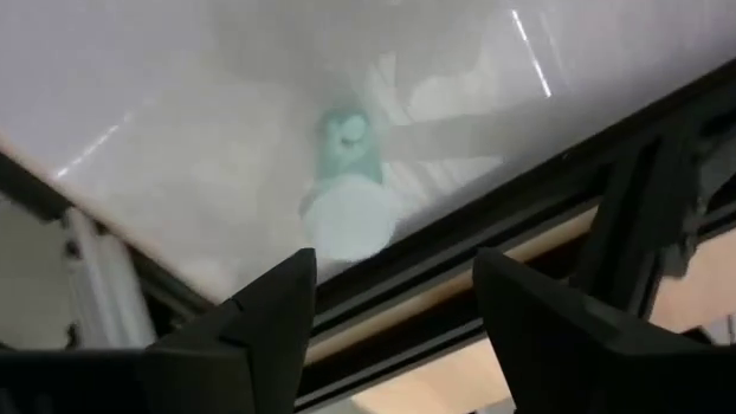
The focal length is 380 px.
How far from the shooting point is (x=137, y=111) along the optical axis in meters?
0.149

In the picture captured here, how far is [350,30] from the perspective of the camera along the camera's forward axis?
0.133 m

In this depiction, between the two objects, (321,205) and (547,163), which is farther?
(547,163)

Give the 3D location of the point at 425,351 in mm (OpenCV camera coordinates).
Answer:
(31, 79, 210)

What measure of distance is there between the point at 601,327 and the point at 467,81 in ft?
0.344

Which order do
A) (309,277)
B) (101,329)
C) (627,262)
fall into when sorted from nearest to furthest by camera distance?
(309,277) → (627,262) → (101,329)

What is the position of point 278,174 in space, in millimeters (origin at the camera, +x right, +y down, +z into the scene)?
(-39, -14, 166)

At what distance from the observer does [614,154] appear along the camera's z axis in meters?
0.148

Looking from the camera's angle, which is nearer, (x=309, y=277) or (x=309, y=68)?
(x=309, y=277)

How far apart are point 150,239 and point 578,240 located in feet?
0.672

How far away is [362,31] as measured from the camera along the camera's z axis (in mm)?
133

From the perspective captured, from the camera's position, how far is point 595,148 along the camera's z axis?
0.501 ft

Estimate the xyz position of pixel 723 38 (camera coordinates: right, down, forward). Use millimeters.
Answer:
(128, -61, 136)

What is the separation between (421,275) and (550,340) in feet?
0.358

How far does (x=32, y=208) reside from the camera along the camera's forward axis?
0.167 meters

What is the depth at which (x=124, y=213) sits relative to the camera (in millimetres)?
178

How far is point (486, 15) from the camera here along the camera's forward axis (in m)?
0.131

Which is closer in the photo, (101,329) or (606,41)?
(606,41)

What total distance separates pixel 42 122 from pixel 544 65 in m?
0.197

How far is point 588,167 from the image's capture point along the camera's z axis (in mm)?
151

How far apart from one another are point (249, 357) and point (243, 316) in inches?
0.42

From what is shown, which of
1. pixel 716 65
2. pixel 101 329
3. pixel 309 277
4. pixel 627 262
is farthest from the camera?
pixel 101 329

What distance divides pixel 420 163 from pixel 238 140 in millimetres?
77
